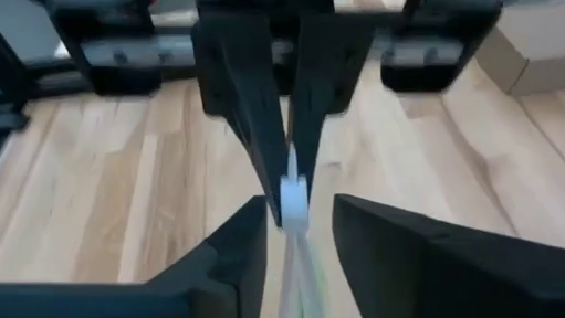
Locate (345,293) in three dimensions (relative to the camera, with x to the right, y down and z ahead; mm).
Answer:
(51, 109, 298)

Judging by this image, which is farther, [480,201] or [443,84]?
[480,201]

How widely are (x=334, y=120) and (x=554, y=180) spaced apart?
0.220 m

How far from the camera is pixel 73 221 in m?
0.358

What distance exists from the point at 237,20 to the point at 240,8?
2.1cm

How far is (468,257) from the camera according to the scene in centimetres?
5.4

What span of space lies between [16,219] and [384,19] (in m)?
0.405

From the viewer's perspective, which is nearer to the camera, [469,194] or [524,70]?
[469,194]

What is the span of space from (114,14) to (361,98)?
0.340 meters

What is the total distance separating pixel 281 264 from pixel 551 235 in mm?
233

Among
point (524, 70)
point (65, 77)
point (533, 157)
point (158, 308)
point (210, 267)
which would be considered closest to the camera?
point (158, 308)

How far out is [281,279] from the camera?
1.013 ft

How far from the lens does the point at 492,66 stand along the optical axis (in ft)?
1.437

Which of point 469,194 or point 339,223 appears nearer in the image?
point 339,223

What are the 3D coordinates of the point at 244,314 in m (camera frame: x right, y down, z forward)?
(-0.008, 0.031, 0.073)

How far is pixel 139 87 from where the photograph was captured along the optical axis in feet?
0.600

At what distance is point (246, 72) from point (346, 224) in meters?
0.073

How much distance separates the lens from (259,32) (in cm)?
13.5

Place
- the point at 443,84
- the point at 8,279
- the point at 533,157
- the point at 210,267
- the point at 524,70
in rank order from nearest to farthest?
the point at 210,267, the point at 443,84, the point at 8,279, the point at 533,157, the point at 524,70

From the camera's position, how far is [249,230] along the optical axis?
0.263ft

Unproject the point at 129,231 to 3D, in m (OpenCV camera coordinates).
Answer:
(-0.150, 0.071, 0.346)

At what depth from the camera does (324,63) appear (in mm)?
139

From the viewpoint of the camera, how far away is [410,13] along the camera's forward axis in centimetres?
16.0
